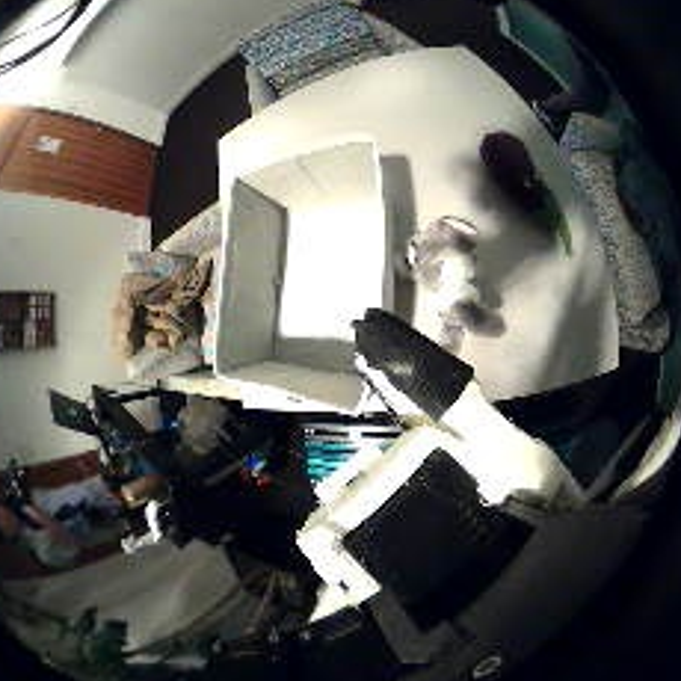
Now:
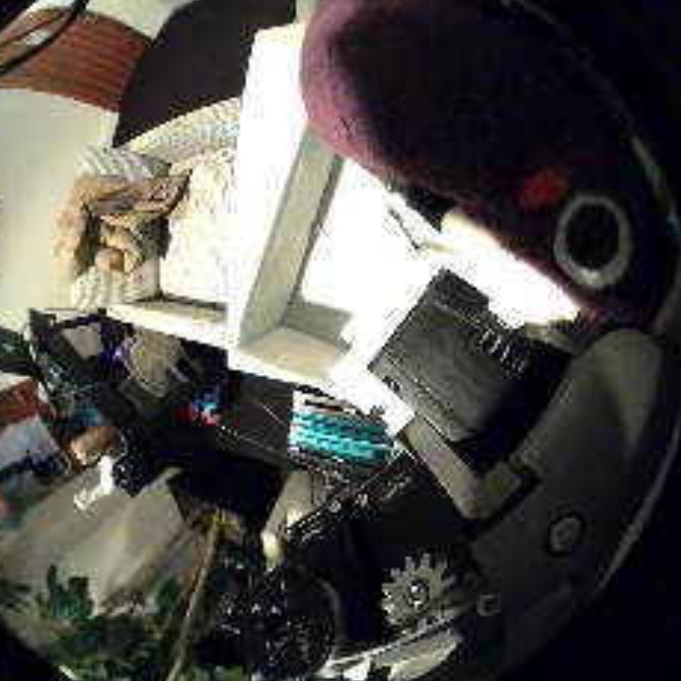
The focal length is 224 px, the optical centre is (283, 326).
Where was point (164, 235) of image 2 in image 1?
[200, 315]
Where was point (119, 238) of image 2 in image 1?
[163, 321]
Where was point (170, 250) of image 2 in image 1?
[206, 327]
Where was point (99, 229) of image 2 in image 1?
[145, 316]
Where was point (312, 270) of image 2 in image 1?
[285, 313]
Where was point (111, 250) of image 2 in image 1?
[156, 331]
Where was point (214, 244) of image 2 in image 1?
hidden
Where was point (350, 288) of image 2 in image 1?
[315, 318]
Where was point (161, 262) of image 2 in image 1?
[201, 338]
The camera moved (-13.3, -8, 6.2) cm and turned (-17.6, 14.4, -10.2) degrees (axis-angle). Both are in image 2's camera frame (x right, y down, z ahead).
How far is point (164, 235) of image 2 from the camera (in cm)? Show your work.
Same point in image 1: (200, 315)
Lens distortion: too large to triangulate
Estimated depth: about 85.5 cm
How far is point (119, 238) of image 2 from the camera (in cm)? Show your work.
Same point in image 1: (163, 321)
Lens distortion: too large to triangulate
Estimated depth: about 63.8 cm
